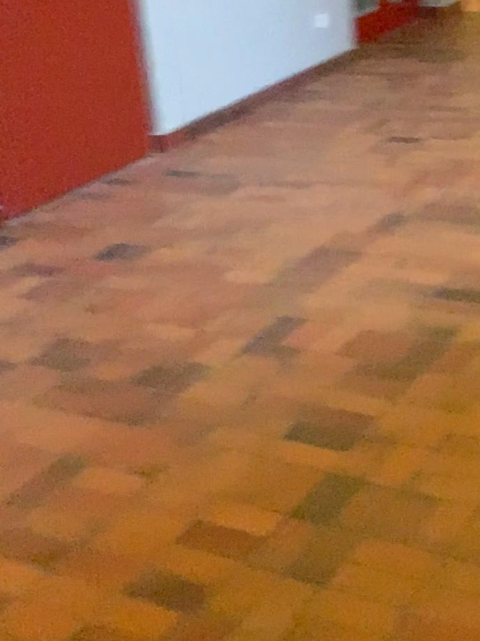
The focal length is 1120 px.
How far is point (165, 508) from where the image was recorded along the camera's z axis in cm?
278

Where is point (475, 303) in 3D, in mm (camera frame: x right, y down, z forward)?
(786, -56, 3687)

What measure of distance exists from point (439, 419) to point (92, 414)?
994mm

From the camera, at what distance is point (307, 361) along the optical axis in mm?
3426

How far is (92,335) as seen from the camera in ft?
12.3

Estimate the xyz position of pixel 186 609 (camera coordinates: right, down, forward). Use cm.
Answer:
(-11, 62, 242)

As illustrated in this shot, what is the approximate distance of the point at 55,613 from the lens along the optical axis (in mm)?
2449

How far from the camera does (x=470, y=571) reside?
95.7 inches

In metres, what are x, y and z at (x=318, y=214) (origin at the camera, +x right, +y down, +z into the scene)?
(0.33, -0.44, 4.63)

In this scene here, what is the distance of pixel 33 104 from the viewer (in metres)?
5.02

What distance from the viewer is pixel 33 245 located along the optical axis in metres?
4.58

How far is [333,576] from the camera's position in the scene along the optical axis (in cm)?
246

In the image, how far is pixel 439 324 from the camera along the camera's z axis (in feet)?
11.7
